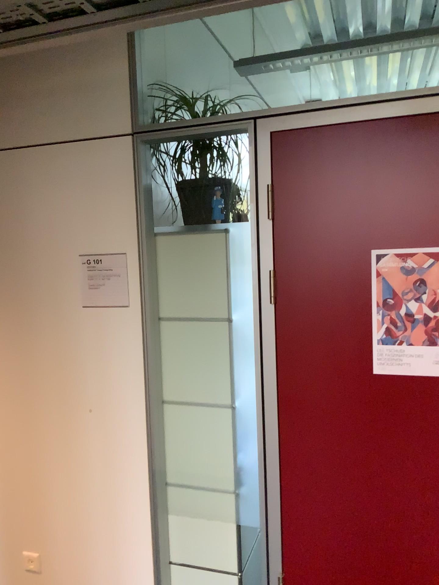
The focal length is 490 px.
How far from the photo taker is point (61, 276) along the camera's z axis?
201cm

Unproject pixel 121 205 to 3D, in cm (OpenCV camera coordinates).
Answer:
(-38, -31, 189)

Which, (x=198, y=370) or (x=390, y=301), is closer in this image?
(x=390, y=301)

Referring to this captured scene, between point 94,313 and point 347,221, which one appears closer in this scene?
point 347,221

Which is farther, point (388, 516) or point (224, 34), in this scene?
point (224, 34)

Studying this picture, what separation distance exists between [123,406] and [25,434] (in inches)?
20.6

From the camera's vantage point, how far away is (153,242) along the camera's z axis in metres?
2.01

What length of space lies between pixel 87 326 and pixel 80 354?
0.40 ft

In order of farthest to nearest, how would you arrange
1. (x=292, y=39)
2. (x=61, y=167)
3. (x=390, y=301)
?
(x=292, y=39) → (x=61, y=167) → (x=390, y=301)

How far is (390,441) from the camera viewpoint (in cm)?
165

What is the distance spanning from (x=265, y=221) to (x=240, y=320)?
38 centimetres

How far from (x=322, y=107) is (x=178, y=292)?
2.89 feet

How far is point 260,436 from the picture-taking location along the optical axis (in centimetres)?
179

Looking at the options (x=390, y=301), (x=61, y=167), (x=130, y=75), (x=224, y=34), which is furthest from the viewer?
(x=224, y=34)

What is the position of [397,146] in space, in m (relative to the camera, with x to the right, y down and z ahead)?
(0.58, -0.45, 1.57)

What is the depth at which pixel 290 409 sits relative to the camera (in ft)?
5.75

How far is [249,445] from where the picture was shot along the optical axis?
183 cm

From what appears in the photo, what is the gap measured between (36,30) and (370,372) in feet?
4.83

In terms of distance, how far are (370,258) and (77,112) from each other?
4.12ft

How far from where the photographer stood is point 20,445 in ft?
7.04

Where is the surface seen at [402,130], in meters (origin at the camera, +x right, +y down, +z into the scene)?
(0.59, -0.50, 1.56)

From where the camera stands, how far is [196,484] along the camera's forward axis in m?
2.01

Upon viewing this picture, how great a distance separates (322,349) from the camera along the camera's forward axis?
1.70 m
